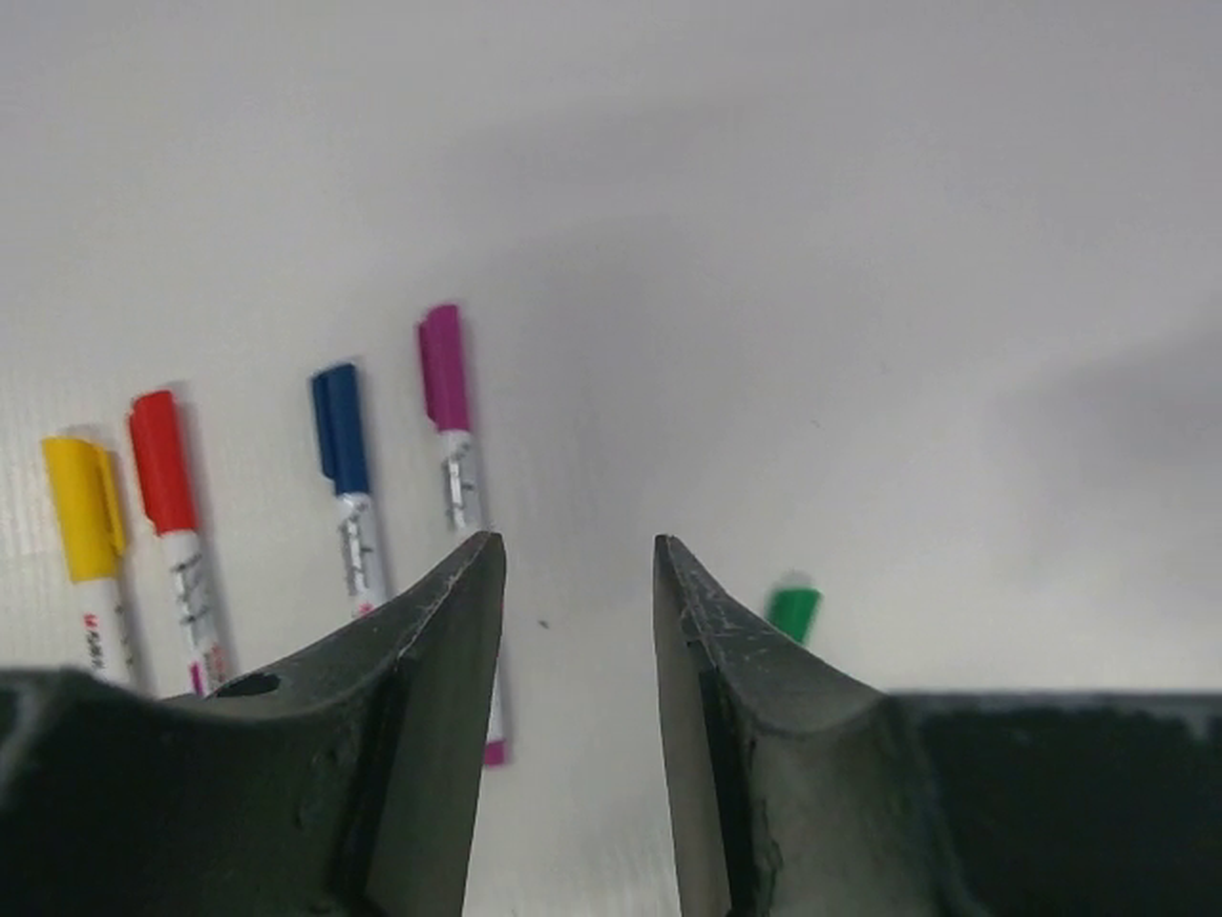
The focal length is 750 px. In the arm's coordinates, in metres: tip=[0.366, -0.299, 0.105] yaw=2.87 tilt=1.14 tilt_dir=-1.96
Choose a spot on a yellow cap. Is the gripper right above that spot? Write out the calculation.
Yellow cap: at (79, 467)
Going straight down, the gripper lands at: (553, 593)
Offset right in the image ≈ -0.136 m
Offset up in the image ≈ 0.032 m
Image right, in the arm's axes = (cos(yaw), sin(yaw)) = (cos(2.87), sin(2.87)) = (-0.963, 0.268)
Image up, in the arm's axes = (-sin(yaw), cos(yaw)) = (-0.268, -0.963)
Move = offset right * image right + offset up * image up = -0.136 * (-0.963, 0.268) + 0.032 * (-0.268, -0.963) = (0.122, -0.067) m
New position = tip + move = (0.366, -0.299) + (0.122, -0.067) = (0.488, -0.366) m
Distance to move = sqrt(0.122^2 + (-0.067)^2) = 0.139 m
Lined up (within 0.02 m)? 0.139 >= 0.02, so no
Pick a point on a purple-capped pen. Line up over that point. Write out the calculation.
Purple-capped pen: at (440, 335)
Going straight down, the gripper lands at: (553, 593)
Offset right in the image ≈ -0.038 m
Offset up in the image ≈ 0.079 m
Image right, in the arm's axes = (cos(yaw), sin(yaw)) = (cos(2.87), sin(2.87)) = (-0.963, 0.268)
Image up, in the arm's axes = (-sin(yaw), cos(yaw)) = (-0.268, -0.963)
Move = offset right * image right + offset up * image up = -0.038 * (-0.963, 0.268) + 0.079 * (-0.268, -0.963) = (0.015, -0.086) m
New position = tip + move = (0.366, -0.299) + (0.015, -0.086) = (0.381, -0.385) m
Distance to move = sqrt(0.015^2 + (-0.086)^2) = 0.087 m
Lined up before moving (within 0.02 m)? 0.087 >= 0.02, so no
